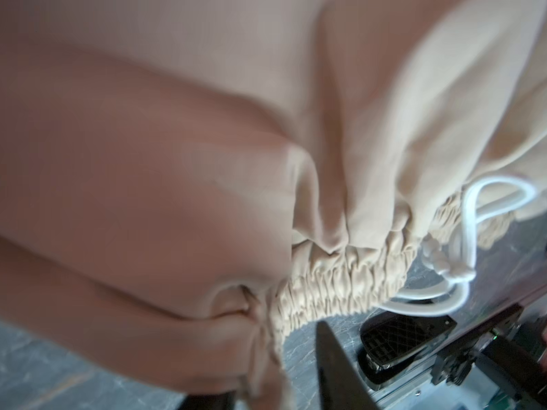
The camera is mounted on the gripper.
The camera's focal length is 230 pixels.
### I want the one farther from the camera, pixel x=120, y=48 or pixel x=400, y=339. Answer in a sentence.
The more distant is pixel x=400, y=339.

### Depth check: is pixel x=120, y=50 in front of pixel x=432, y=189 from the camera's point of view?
yes

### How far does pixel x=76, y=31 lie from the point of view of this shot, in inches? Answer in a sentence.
It's about 2.6 in away.

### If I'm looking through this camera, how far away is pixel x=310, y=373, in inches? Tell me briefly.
8.3 in.

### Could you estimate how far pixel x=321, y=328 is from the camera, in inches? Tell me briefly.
3.5 in or so.

